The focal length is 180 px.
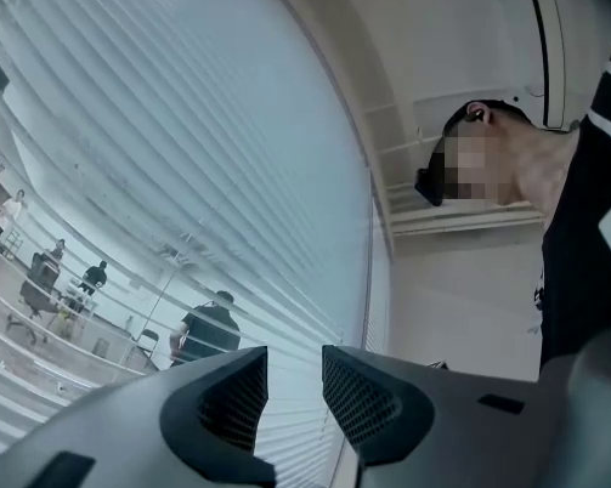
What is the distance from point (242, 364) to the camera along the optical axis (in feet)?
0.229

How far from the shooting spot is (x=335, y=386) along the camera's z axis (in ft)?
0.265

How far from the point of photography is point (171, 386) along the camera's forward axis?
0.042m

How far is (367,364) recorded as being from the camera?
0.068 m

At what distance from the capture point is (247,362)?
73 millimetres

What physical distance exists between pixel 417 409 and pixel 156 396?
0.081 m

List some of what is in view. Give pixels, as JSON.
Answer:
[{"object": "blinds", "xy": [151, 193]}]

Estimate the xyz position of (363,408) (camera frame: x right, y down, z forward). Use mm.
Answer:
(26, 69, 58)

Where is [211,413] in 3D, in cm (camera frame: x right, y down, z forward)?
(-3.2, 5.9, 4.4)

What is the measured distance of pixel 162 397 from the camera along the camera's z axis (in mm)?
36

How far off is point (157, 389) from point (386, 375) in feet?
0.272

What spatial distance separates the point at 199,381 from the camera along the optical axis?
49mm

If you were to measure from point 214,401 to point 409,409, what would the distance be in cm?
6.5

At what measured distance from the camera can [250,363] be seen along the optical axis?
2.92 inches

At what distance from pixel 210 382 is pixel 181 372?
0.050 feet
